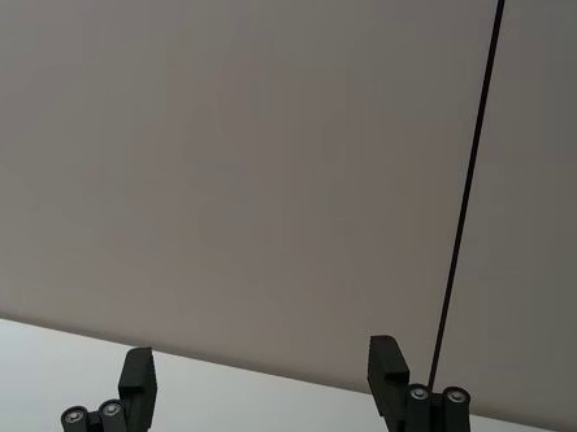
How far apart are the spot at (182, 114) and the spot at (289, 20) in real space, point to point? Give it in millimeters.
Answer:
Estimated: 109 millimeters.
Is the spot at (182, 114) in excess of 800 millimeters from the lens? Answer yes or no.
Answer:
no
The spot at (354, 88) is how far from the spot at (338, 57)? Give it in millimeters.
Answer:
The distance is about 24 millimeters.
